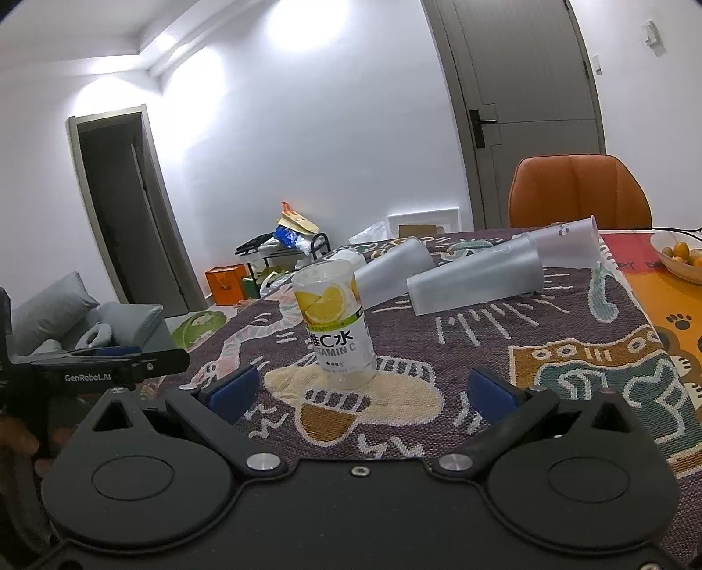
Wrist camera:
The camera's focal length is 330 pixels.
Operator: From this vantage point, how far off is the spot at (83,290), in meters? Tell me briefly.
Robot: The camera is 1.66m from the spot at (83,290).
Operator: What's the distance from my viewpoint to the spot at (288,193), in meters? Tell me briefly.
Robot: 2.24m, roughly.
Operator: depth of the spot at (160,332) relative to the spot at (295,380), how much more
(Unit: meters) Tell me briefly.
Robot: Close to 1.13m.
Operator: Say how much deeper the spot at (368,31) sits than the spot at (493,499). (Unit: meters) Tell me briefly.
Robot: Just about 1.48m.
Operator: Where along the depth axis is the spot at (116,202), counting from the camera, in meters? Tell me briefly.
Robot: The spot at (116,202) sits about 2.44m away.
